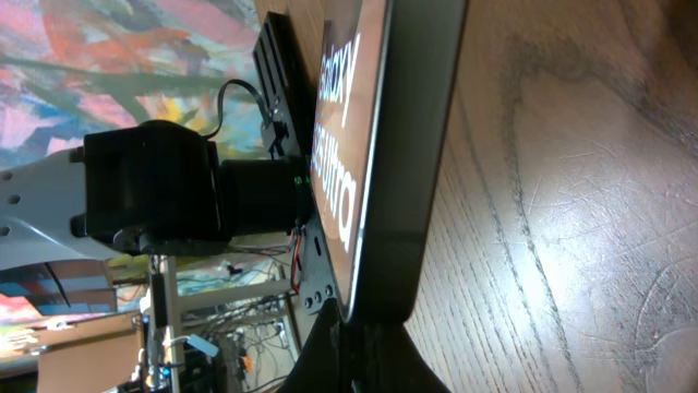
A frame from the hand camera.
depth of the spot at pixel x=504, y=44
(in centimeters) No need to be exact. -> It's 17 centimeters away.
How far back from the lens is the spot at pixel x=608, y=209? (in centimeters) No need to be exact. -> Its depth is about 14 centimeters.
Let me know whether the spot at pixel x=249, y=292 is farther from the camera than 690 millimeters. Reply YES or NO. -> YES.
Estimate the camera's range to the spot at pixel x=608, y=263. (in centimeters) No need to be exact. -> Approximately 14 centimeters.
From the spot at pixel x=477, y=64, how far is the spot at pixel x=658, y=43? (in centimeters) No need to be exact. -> Best guess: 7 centimeters.
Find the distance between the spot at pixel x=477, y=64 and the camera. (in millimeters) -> The camera is 181 millimeters from the spot at pixel x=477, y=64.
